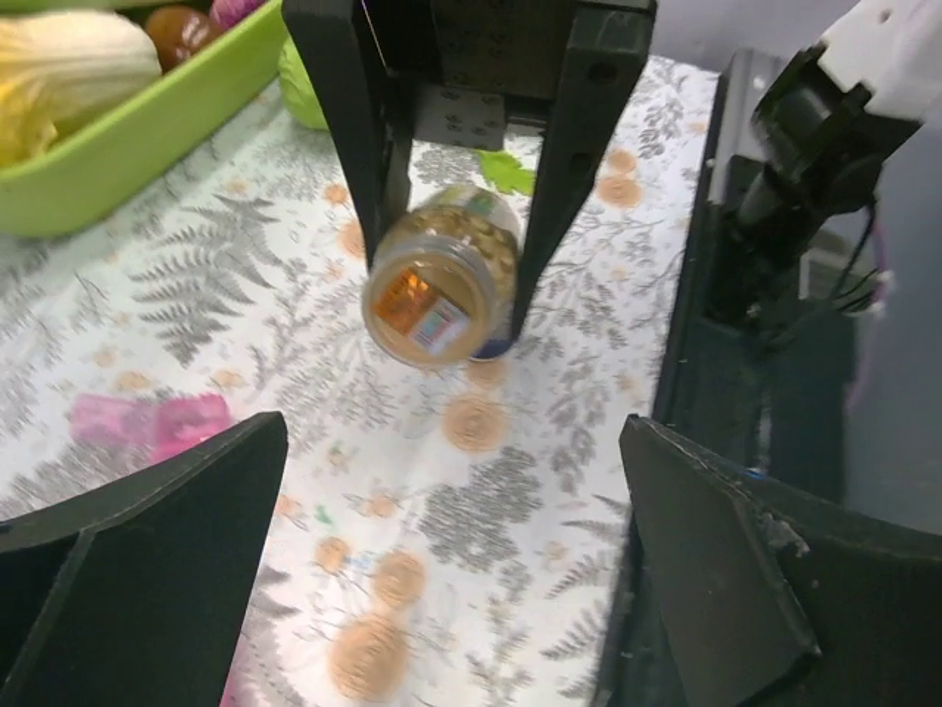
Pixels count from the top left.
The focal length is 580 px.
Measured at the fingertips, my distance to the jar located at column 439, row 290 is 44 millimeters.
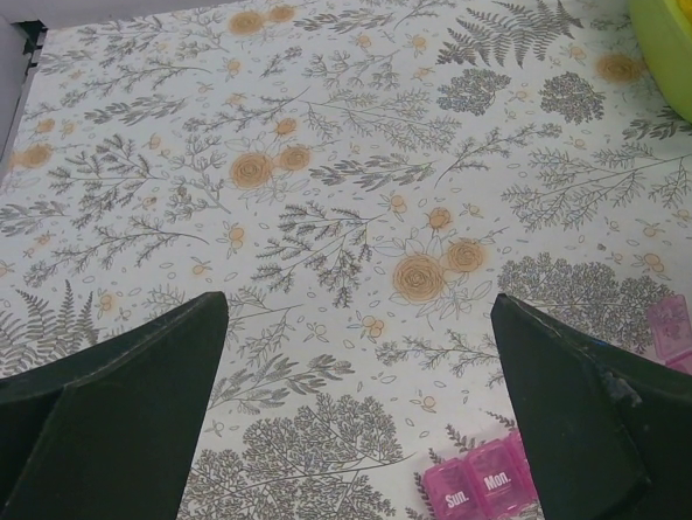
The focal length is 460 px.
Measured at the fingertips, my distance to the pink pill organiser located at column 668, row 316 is 284 millimeters.
